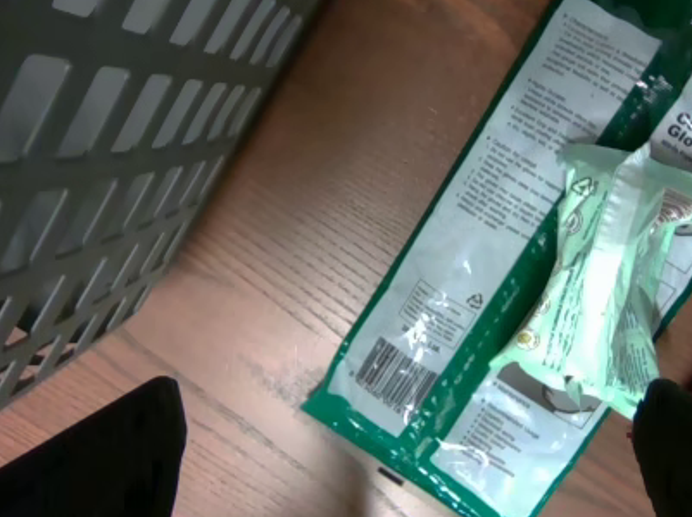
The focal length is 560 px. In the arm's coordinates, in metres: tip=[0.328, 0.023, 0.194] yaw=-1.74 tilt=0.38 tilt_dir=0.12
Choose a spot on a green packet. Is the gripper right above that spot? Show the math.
Green packet: pixel (582, 348)
Going straight down, the gripper lands at: (443, 245)
Offset right in the image: about 0.063 m
Offset up in the image: about -0.039 m
Image right, in the arm's axes = (cos(yaw), sin(yaw)) = (cos(-1.74), sin(-1.74)) = (-0.168, -0.986)
Image up, in the arm's axes = (-sin(yaw), cos(yaw)) = (0.986, -0.168)
Move = offset right * image right + offset up * image up = 0.063 * (-0.168, -0.986) + (-0.039) * (0.986, -0.168) = (-0.049, -0.056) m
Target = tip + move = (0.328, 0.023) + (-0.049, -0.056) = (0.279, -0.033) m
Length of the move = sqrt((-0.049)^2 + (-0.056)^2) = 0.074 m
Lined up (within 0.02 m)? 0.074 >= 0.02, so no
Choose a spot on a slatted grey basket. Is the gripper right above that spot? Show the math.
Slatted grey basket: pixel (76, 28)
Going straight down, the gripper lands at: (443, 245)
Offset right in the image: about -0.070 m
Offset up in the image: about 0.069 m
Image right, in the arm's axes = (cos(yaw), sin(yaw)) = (cos(-1.74), sin(-1.74)) = (-0.168, -0.986)
Image up, in the arm's axes = (-sin(yaw), cos(yaw)) = (0.986, -0.168)
Move = offset right * image right + offset up * image up = -0.070 * (-0.168, -0.986) + 0.069 * (0.986, -0.168) = (0.080, 0.057) m
Target = tip + move = (0.328, 0.023) + (0.080, 0.057) = (0.408, 0.080) m
Length of the move = sqrt(0.080^2 + 0.057^2) = 0.098 m
Lined up (within 0.02 m)? 0.098 >= 0.02, so no
